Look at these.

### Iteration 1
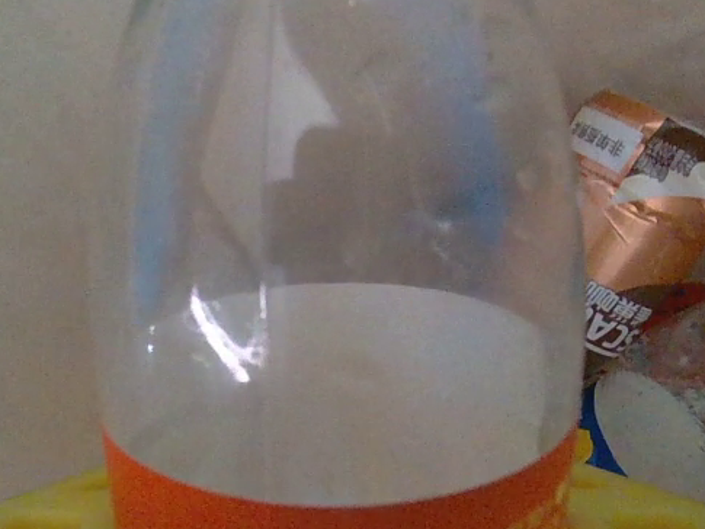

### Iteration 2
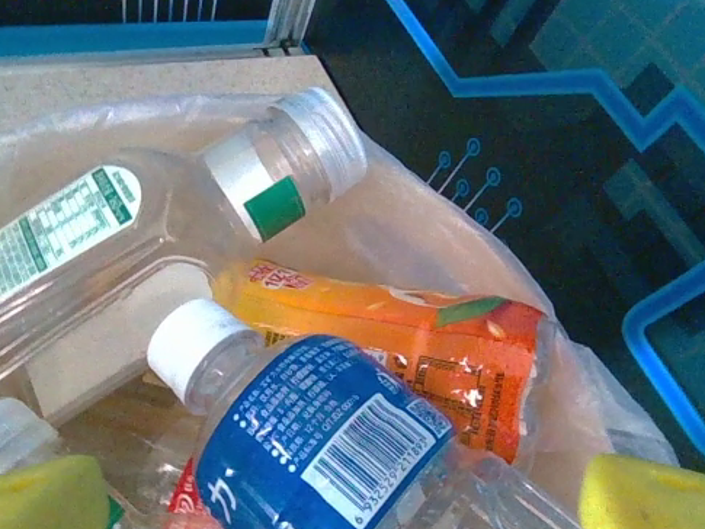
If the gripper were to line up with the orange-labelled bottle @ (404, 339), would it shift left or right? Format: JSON {"result": "right"}
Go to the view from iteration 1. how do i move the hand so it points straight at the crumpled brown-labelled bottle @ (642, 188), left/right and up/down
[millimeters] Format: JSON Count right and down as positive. {"right_mm": 95, "down_mm": -17}
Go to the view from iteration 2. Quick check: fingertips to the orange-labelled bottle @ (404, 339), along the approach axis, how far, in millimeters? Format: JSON {"result_mm": 93}
